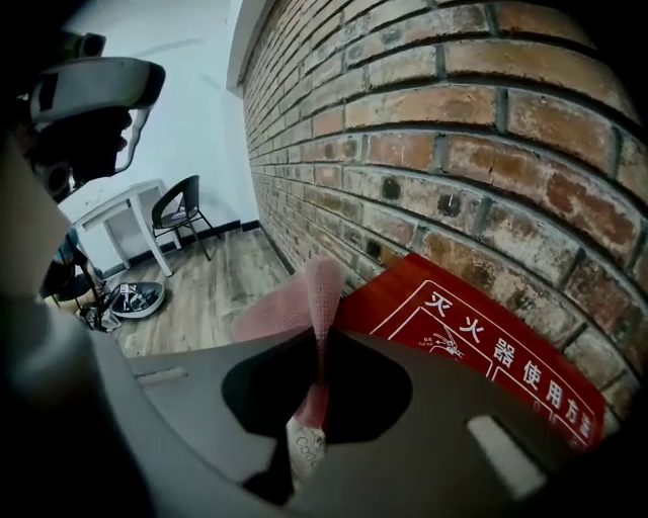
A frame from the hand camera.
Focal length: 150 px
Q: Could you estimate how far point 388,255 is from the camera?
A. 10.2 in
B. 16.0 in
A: A.
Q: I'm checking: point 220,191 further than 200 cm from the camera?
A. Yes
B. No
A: B.
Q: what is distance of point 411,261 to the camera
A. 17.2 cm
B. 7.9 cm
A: A.
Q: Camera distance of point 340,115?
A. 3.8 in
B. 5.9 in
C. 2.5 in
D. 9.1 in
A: D.
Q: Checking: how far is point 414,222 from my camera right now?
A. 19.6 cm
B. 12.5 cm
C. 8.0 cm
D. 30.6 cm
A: A.
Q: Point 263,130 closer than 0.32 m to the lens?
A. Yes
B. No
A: B.
